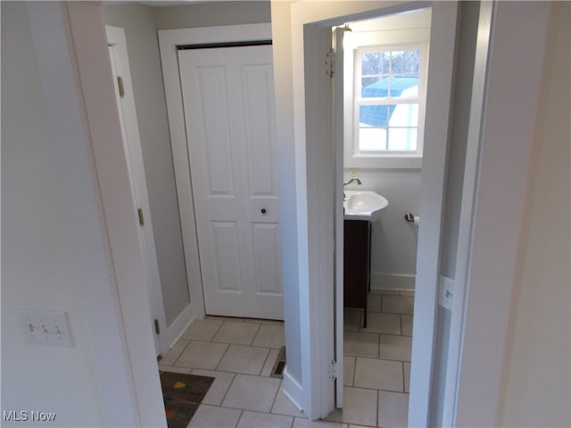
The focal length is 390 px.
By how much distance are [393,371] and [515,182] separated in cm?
202

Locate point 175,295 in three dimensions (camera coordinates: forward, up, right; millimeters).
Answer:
(2891, -610, -824)

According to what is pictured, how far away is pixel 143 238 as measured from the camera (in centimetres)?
249

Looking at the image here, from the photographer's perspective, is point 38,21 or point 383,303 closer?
point 38,21

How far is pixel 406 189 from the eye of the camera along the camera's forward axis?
3129mm

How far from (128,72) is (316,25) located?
1.31 m

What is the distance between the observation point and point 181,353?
2732 mm

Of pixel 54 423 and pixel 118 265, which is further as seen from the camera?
pixel 54 423

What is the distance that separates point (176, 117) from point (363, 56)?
151 centimetres

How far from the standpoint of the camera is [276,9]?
5.43 feet

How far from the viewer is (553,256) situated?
0.79 meters

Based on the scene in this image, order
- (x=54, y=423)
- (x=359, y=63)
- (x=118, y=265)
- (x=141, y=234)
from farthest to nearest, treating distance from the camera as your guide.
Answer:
(x=359, y=63), (x=141, y=234), (x=54, y=423), (x=118, y=265)

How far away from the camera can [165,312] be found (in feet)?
9.00

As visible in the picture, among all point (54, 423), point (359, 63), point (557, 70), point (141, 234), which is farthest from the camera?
point (359, 63)

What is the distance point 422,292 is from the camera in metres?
1.38

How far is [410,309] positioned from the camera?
10.2ft

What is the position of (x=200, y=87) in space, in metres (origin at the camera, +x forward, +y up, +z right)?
(2.67, 0.87, -0.59)

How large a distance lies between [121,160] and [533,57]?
909mm

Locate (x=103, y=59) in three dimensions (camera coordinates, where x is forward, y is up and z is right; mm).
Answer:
(892, 357, -421)

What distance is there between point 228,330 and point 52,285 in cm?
213

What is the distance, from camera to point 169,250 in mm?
2799

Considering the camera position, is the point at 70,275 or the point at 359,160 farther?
the point at 359,160

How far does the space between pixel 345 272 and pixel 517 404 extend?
189 cm
